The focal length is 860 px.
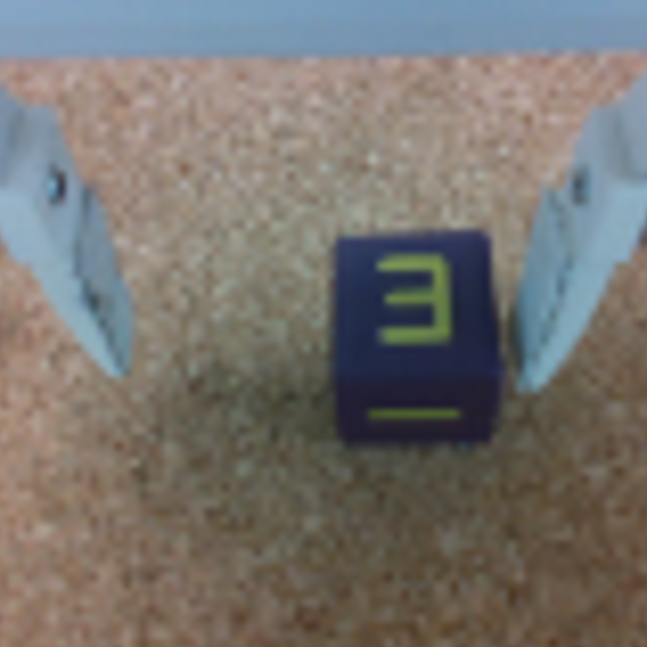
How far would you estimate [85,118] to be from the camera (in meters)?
0.257

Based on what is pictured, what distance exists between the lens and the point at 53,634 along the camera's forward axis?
18.0 cm

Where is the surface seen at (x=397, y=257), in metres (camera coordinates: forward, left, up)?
(0.179, -0.015, 0.014)

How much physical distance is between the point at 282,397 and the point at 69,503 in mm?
53

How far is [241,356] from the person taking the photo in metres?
0.211

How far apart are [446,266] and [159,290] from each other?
3.20 inches

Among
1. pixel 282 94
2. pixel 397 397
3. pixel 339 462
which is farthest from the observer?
pixel 282 94

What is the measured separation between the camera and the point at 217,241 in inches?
9.04

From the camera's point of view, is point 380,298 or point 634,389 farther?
point 634,389

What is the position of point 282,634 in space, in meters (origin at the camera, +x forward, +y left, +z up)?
(0.176, 0.008, -0.064)

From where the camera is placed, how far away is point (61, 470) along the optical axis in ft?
0.653

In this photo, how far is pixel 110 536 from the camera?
190 mm

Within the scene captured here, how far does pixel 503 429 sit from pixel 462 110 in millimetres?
100

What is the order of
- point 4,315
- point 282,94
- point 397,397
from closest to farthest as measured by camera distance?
point 397,397
point 4,315
point 282,94

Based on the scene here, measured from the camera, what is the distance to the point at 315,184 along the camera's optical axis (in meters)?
0.237

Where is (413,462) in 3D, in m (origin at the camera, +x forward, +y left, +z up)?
(0.193, -0.020, -0.031)

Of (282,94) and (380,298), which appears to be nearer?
(380,298)

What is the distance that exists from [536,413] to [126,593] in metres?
0.098

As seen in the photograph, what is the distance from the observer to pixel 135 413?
205mm

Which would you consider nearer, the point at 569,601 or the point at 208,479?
the point at 569,601

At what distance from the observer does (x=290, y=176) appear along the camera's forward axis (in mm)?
239

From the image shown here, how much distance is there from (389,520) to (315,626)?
0.027 m
